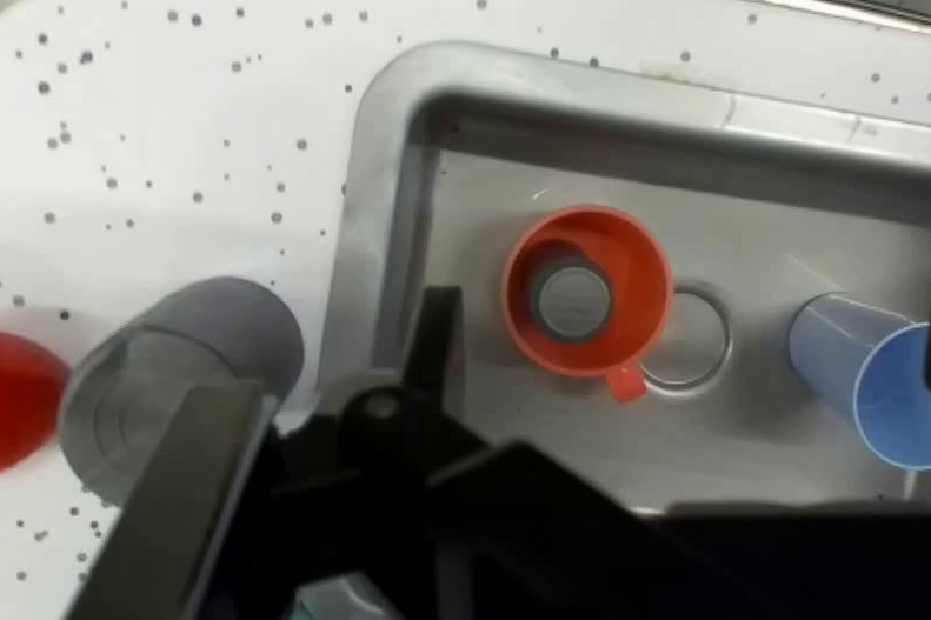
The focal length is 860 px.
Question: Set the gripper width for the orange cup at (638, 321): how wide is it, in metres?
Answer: around 0.059 metres

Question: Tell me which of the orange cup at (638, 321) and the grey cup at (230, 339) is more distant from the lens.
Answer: the orange cup

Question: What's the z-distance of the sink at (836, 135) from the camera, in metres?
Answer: around 0.260 metres

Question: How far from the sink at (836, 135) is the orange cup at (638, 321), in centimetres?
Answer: around 8.4 centimetres

